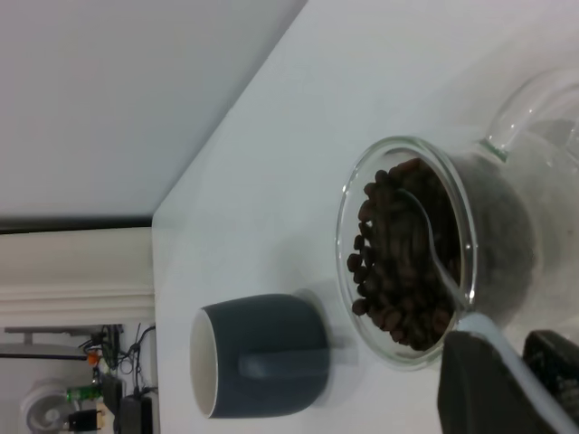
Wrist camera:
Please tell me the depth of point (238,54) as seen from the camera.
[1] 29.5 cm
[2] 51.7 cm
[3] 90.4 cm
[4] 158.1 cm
2
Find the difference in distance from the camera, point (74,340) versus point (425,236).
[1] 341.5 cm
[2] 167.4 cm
2
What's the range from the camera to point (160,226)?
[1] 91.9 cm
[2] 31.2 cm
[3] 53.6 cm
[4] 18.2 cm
1
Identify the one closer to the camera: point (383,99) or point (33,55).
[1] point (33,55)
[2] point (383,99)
2
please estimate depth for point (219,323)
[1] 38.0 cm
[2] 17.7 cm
1
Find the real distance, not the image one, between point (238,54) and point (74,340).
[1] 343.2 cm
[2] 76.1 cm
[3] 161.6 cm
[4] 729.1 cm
3
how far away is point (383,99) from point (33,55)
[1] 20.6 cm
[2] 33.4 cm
2
